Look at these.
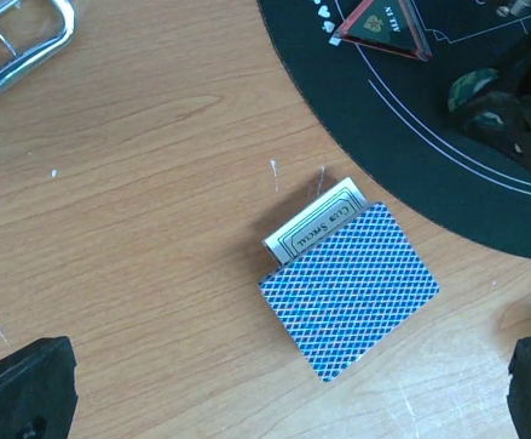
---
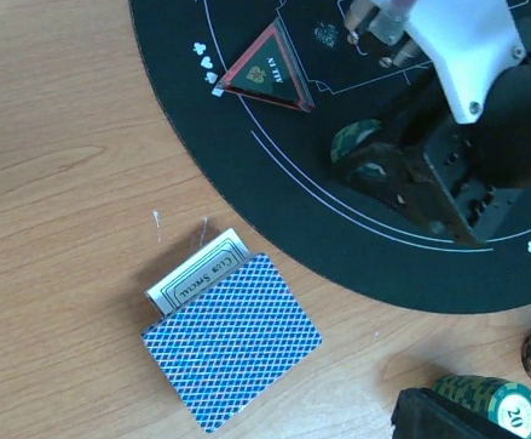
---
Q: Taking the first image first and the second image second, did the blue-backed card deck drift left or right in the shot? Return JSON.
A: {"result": "left"}
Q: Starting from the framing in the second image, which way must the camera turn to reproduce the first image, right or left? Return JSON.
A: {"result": "left"}
